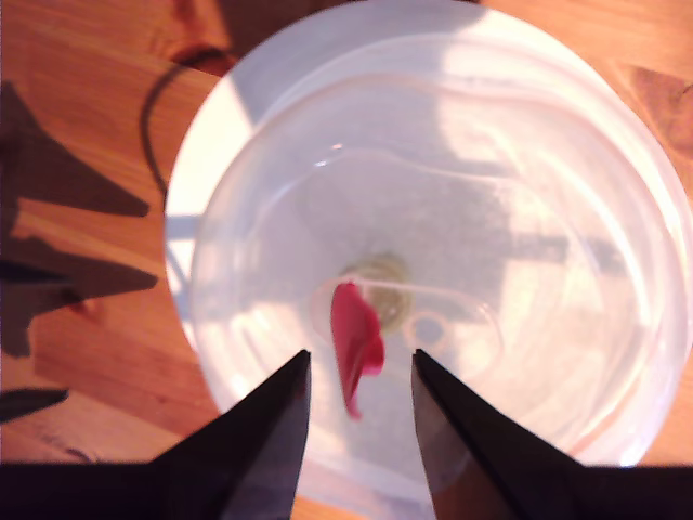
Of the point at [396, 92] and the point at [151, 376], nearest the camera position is the point at [396, 92].
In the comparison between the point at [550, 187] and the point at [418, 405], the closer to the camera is the point at [418, 405].
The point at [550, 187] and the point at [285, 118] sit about 10.5 centimetres from each other.
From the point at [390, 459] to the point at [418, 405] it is 11.8 centimetres.
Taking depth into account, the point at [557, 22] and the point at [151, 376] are 24.9 centimetres apart.
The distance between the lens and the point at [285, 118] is 19.4 centimetres.
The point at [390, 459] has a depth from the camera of 22.3 centimetres.
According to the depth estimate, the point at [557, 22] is 17.8 centimetres from the camera.
